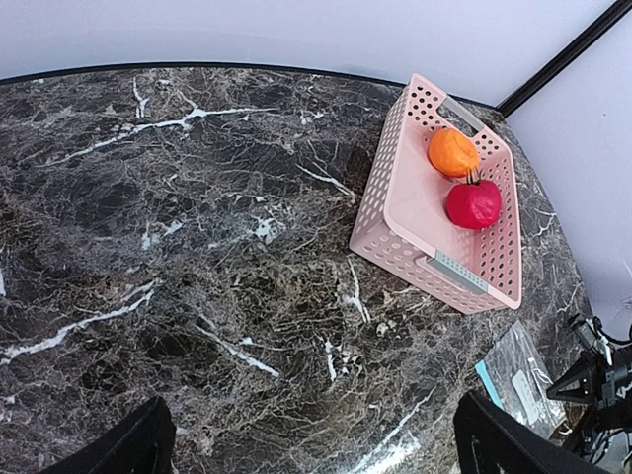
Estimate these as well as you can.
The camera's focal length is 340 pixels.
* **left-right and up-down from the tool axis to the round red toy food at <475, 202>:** 214 mm right, 34 mm down.
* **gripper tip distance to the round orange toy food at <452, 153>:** 443 mm.
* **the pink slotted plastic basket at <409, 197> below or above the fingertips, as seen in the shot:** Above.
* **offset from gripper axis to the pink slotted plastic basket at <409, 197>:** 130 mm right, 39 mm down.
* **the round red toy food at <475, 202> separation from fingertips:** 392 mm.
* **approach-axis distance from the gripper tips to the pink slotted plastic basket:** 358 mm.
